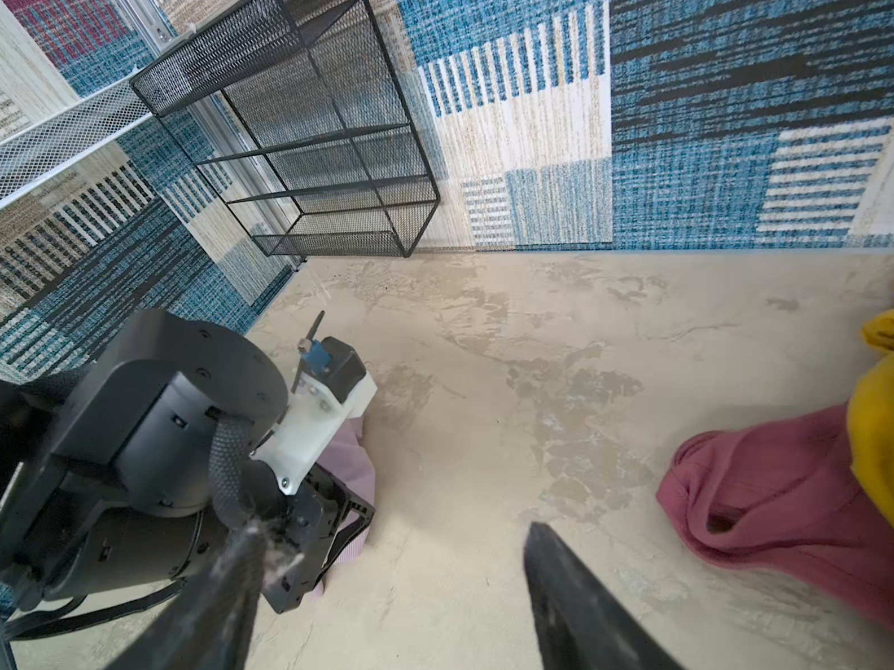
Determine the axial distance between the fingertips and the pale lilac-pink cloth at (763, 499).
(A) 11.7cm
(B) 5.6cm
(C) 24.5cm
A
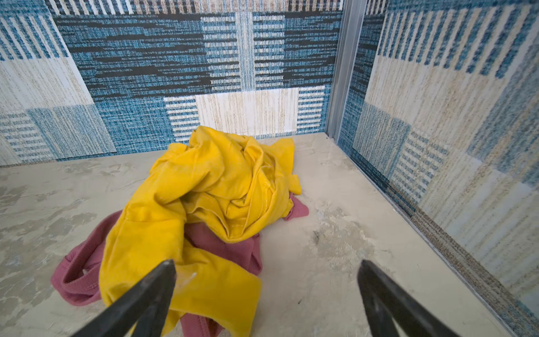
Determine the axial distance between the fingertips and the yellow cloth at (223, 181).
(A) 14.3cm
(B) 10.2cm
B
